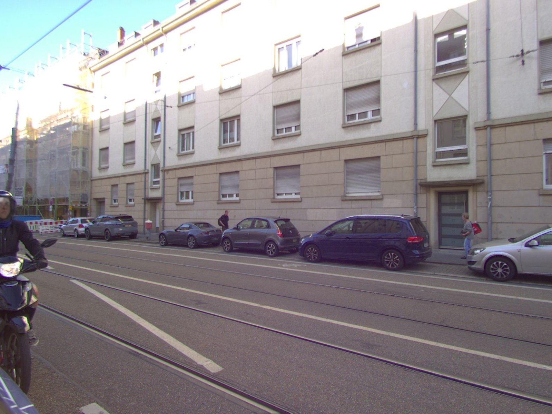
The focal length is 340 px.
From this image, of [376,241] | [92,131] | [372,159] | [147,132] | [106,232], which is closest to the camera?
[376,241]

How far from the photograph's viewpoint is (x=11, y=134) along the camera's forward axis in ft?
130

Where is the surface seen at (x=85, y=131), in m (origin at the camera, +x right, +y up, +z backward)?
(-17.02, 6.52, -30.44)

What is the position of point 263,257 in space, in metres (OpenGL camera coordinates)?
(-0.49, -1.94, -13.67)

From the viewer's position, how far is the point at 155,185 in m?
26.4

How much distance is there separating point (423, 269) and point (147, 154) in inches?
840

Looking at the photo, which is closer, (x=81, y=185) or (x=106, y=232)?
(x=106, y=232)

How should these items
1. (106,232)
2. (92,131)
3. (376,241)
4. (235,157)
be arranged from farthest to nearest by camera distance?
(92,131)
(106,232)
(235,157)
(376,241)

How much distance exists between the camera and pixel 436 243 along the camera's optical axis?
1337 cm

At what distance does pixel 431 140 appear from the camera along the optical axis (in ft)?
44.3

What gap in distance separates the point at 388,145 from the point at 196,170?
489 inches

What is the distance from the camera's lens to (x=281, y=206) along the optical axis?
1780 centimetres

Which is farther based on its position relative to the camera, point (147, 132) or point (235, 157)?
point (147, 132)

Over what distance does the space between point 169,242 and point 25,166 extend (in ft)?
96.0

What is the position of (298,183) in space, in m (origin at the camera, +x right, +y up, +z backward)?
(1.13, 1.14, -17.43)

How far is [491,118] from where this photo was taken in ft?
40.3

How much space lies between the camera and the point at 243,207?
19.4 m

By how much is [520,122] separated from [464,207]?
3.33m

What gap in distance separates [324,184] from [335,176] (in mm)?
637

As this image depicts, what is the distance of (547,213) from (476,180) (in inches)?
89.3

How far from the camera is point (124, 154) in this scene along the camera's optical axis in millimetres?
27839

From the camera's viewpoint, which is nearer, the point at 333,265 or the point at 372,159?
the point at 333,265

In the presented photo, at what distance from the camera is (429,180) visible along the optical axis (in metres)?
13.5
